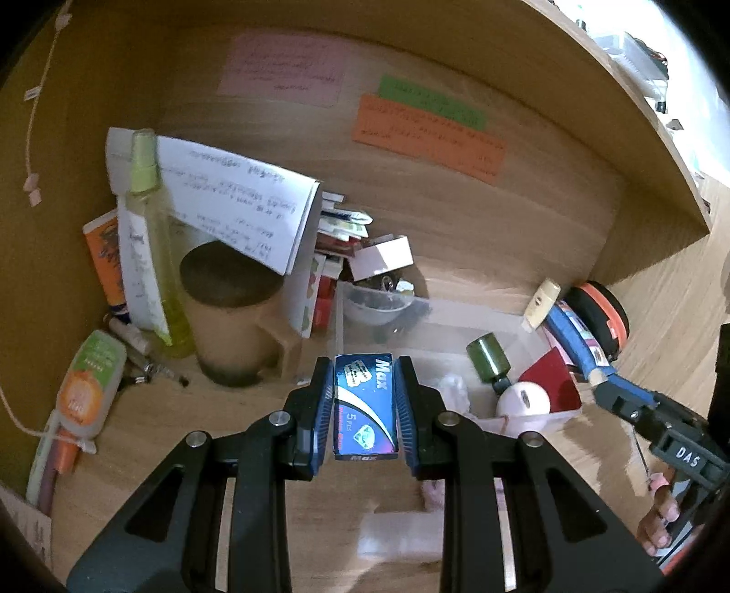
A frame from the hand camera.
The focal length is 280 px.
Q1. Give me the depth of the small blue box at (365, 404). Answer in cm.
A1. about 10.0 centimeters

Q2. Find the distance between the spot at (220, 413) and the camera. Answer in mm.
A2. about 212 millimeters

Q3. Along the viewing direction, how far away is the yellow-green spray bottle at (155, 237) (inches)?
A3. about 6.5 inches

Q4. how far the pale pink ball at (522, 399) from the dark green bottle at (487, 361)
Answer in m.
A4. about 0.070 meters

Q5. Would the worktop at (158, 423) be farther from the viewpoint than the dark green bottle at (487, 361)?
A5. no

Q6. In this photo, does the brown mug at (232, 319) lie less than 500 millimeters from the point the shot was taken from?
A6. yes

